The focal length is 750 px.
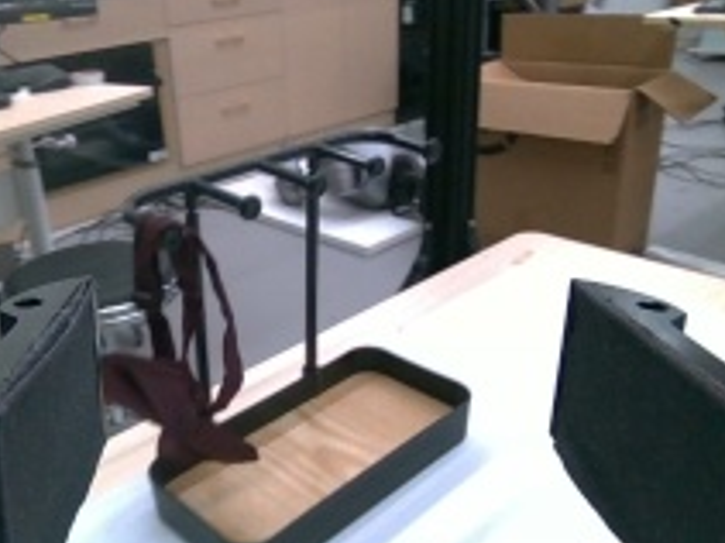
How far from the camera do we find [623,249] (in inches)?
87.87

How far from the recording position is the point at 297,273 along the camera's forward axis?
2334 mm

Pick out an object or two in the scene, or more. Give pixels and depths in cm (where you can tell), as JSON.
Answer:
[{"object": "cardboard box", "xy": [575, 118], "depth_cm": 205.2}, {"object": "dark red strap", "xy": [176, 348]}]

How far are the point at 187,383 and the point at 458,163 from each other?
4.085 feet

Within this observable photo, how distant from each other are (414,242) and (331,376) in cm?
197.8

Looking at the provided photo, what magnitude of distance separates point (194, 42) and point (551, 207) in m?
1.530

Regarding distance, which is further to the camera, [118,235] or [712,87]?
[712,87]

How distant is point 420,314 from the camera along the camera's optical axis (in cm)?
65.9

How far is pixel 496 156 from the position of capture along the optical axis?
7.350 ft

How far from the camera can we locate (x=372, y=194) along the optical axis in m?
2.627

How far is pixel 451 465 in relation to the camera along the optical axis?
472 mm

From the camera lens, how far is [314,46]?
10.866 ft

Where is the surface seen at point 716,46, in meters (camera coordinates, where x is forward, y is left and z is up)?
(4.899, -2.115, 1.362)

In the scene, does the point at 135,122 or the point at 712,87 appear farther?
the point at 712,87

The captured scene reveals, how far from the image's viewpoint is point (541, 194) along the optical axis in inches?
87.25

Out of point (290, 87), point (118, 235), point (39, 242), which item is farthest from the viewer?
point (290, 87)

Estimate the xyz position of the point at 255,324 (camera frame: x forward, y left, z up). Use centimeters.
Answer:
(202.8, 29.7, -14.7)

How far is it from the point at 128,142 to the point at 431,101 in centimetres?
169.2
